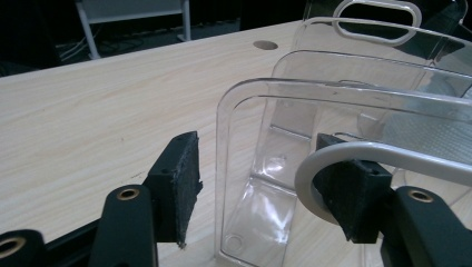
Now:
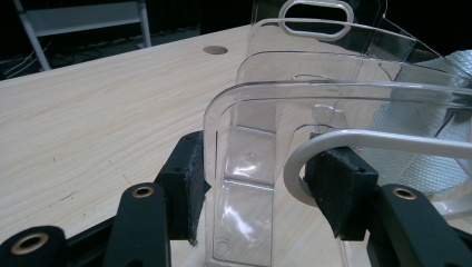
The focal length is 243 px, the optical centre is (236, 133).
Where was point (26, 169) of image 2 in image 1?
[99, 147]
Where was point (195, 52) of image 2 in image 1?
[246, 46]
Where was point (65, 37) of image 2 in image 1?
[112, 25]
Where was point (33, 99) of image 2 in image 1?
[101, 83]
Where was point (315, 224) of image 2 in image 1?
hidden
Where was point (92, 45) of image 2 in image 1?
[136, 33]
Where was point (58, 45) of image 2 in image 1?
[105, 32]
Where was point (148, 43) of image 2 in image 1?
[188, 35]
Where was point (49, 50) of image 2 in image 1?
[98, 37]
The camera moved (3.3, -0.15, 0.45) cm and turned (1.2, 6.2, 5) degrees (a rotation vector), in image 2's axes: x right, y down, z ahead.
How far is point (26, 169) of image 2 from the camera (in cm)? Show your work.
Same point in image 1: (99, 147)
Lens distortion: small
Without the rotation = (99, 147) rotated by (-1.2, -6.2, -5) degrees = (64, 167)
Shift in x = 64 - 26 = 38 px
Pixels from centre = 64 - 236 = -172 px
Depth = (focal length · move right - pixels from centre · move ahead) / shift = (243 · 3.3 - (-172) · 0.45) / 38 = (801.9 - (-77.4)) / 38 = 879.3 / 38 = 23.1 cm
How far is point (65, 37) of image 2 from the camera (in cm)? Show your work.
Same point in image 1: (112, 25)
Lens distortion: small
Without the rotation = (112, 25) rotated by (-1.2, -6.2, -5) degrees = (69, 37)
Shift in x = 69 - 65 = 4 px, too small to triangulate
Depth ≈ 181.9 cm
